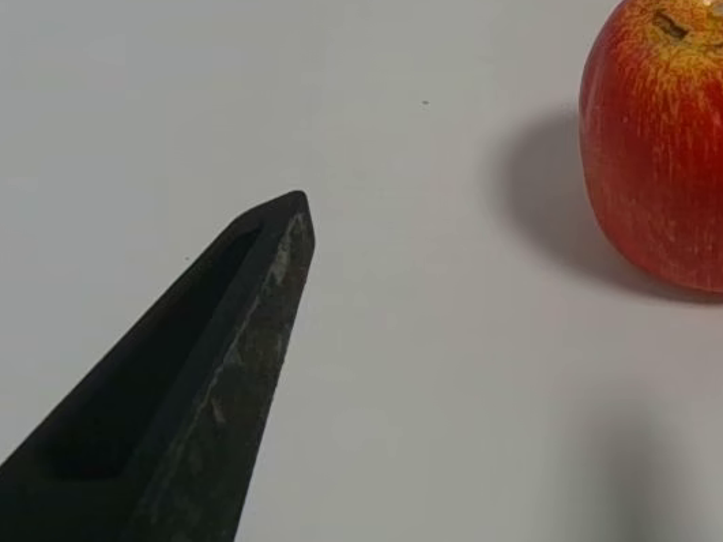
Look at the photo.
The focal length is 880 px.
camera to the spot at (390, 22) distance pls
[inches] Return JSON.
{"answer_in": 12.7}
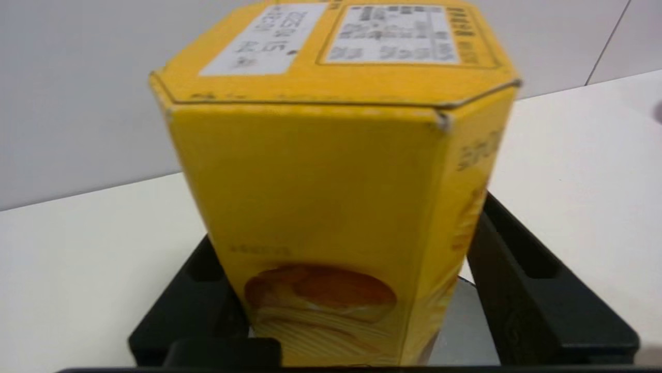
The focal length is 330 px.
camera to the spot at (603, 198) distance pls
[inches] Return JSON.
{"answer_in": 12.5}
